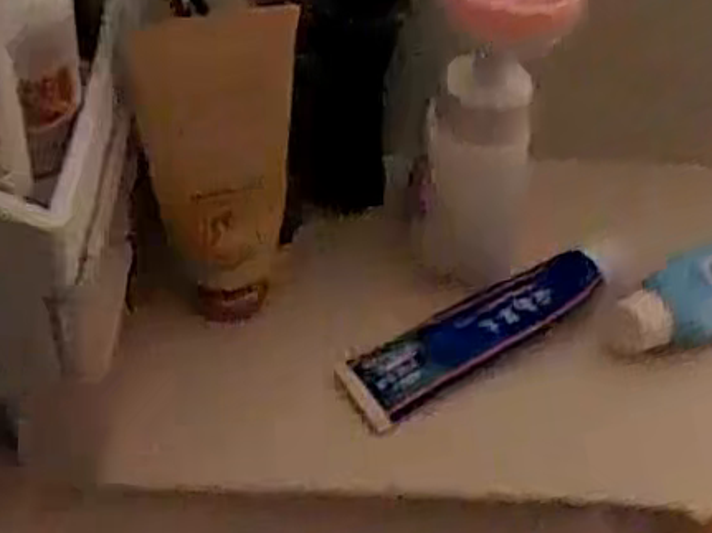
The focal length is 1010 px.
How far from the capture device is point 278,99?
457mm

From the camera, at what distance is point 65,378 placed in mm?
431

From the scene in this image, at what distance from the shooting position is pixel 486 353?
1.687 ft

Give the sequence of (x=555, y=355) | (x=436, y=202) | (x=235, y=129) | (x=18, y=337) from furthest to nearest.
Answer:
(x=436, y=202) > (x=555, y=355) > (x=235, y=129) > (x=18, y=337)

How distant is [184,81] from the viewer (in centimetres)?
43.4

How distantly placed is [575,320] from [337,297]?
0.126 meters

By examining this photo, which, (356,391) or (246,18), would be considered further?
(356,391)

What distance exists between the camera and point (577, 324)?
0.525 m

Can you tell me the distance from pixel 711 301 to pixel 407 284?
16.1 centimetres

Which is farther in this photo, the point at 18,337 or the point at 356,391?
the point at 356,391

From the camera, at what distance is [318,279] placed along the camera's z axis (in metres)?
0.537

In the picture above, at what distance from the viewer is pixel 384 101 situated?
0.557 metres

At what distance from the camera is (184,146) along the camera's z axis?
45.6 cm

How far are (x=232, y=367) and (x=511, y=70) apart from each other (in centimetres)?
20.9

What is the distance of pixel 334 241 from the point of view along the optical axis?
546 millimetres

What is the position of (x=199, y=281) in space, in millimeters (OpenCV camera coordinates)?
(-79, 7, 504)

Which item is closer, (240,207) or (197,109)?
(197,109)

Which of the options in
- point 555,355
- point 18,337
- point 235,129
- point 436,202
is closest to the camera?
point 18,337

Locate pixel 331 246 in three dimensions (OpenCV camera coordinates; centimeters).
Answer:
(-1.3, -1.1, 54.3)

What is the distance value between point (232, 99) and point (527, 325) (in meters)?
0.196

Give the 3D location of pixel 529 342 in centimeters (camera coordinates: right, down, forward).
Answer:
(8.9, 3.9, 52.1)

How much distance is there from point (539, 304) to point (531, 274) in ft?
0.063

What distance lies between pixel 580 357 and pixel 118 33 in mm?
281
